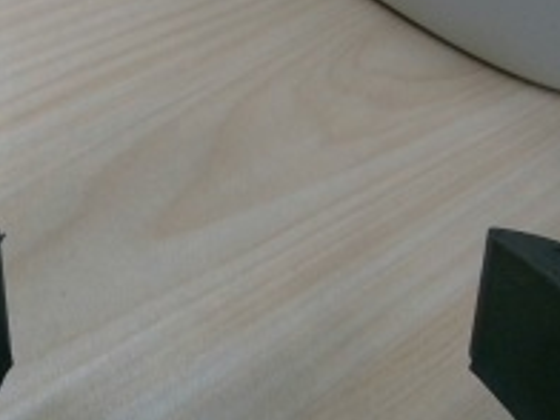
At what distance from the camera does the surface at column 458, row 158 appear in cm? Return JSON.
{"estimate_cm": 18.6}
What's the depth of the surface at column 247, row 30 in this frame in cm? Return JSON.
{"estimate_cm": 20.1}
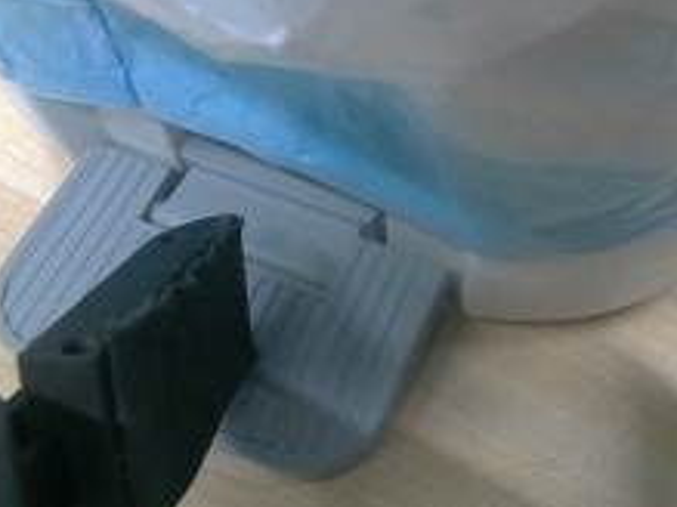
At what distance from the camera does the surface at column 675, row 378 appear in cm? Return JSON.
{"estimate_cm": 11.1}
What's the depth of the surface at column 17, row 190 in this frame in cm? Return JSON.
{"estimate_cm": 14.3}
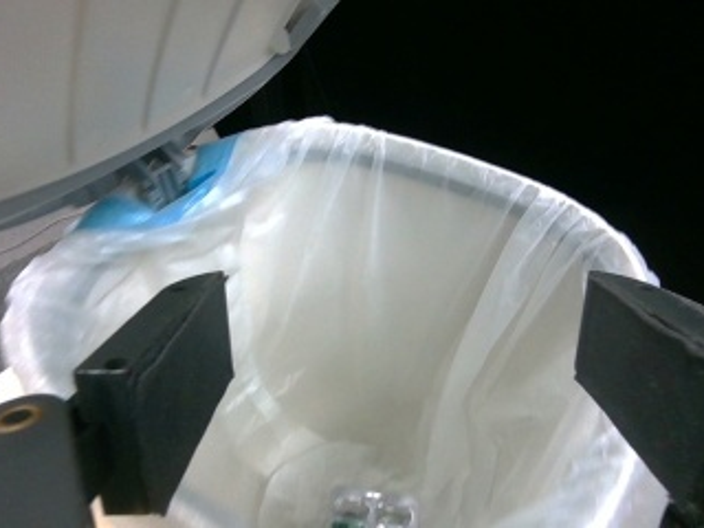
At what distance from the camera does the surface at column 322, row 82 appear in cm? Return JSON.
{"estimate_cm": 135.2}
What's the depth of the surface at column 353, row 474 in this frame in cm? Return JSON.
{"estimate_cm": 33.2}
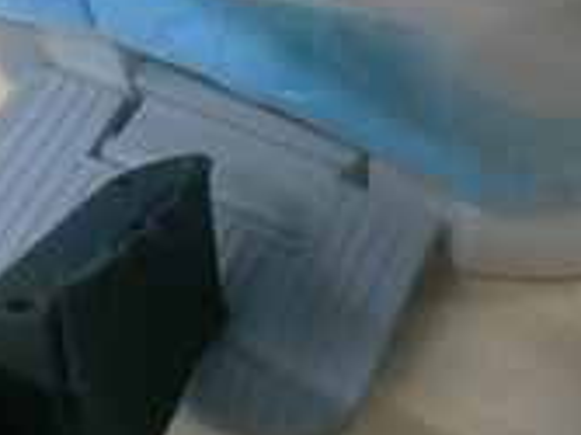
At what distance from the camera does the surface at column 74, row 40 appear in cm? Return JSON.
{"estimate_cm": 9.8}
What's the depth of the surface at column 419, row 220 in this frame in cm? Return JSON.
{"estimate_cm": 9.4}
